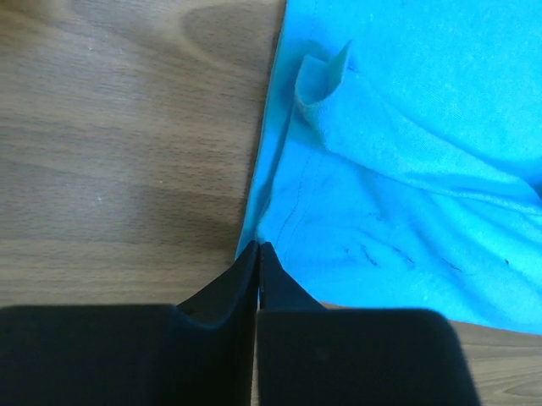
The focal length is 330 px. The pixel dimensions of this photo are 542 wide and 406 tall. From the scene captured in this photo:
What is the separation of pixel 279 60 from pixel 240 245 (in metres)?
0.081

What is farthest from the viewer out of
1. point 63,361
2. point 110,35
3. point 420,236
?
point 420,236

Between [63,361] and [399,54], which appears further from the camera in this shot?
[399,54]

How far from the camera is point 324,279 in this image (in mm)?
170

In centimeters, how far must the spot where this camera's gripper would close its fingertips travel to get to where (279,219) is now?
1.6

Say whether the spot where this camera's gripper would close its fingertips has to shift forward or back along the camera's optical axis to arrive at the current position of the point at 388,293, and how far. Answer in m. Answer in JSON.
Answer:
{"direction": "forward", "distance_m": 0.035}

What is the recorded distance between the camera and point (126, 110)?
4.91 inches

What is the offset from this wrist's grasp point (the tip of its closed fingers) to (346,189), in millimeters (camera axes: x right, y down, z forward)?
(40, -27, 3)

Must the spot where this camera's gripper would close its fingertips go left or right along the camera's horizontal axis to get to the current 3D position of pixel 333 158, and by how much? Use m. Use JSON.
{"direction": "right", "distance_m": 0.033}

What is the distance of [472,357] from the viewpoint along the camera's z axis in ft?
0.767

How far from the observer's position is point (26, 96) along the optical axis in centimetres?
11.6

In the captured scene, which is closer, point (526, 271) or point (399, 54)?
point (399, 54)

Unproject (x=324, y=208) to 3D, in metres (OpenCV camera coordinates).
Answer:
(0.024, 0.001, 0.154)

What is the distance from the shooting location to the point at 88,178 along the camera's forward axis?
0.428 feet

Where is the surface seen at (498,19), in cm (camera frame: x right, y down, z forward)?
(9.8, -8.2, 14.3)

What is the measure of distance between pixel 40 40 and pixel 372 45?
12.2cm

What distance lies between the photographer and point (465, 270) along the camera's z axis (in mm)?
185

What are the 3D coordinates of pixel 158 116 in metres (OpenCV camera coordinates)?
(-0.044, -0.035, 0.128)

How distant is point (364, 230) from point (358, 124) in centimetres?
5.3

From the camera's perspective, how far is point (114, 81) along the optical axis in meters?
0.120

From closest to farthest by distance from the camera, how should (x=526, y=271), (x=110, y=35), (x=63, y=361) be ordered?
(x=63, y=361) < (x=110, y=35) < (x=526, y=271)

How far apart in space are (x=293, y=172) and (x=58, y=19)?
10.0 cm

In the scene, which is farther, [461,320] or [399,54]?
[461,320]

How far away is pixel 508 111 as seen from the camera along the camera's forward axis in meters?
0.161

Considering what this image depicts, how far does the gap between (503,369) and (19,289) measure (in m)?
0.315

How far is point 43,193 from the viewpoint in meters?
0.129

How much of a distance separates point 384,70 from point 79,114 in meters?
0.123
